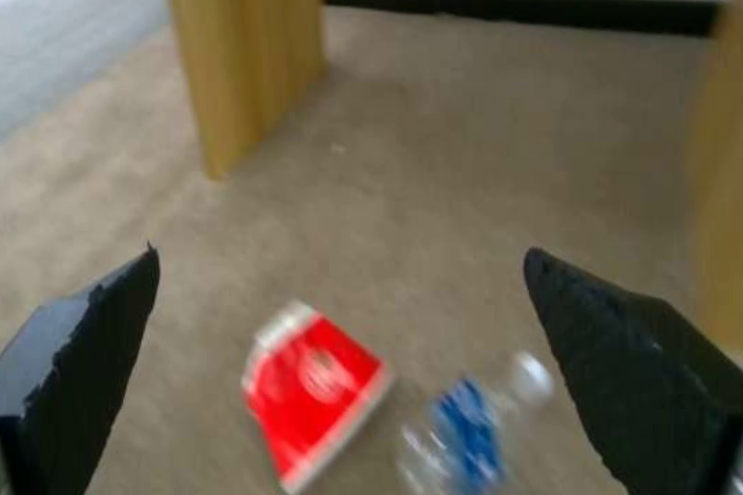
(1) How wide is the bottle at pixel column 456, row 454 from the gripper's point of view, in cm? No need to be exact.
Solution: 9 centimeters.
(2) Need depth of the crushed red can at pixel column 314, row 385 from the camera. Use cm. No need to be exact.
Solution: 44 centimeters.
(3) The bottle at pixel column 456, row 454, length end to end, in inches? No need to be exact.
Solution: 7 inches.
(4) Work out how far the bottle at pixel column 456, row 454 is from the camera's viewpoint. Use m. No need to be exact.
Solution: 0.40 meters.
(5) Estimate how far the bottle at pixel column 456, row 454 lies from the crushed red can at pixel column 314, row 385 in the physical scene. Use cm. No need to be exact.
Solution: 14 centimeters.
